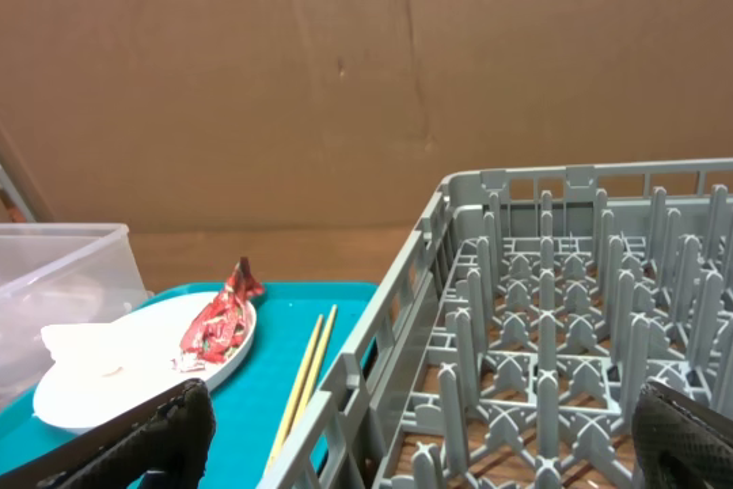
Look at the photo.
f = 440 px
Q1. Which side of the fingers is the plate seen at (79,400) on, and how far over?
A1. 30.0 centimetres left

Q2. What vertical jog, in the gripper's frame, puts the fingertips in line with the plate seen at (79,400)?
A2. 21.2 centimetres down

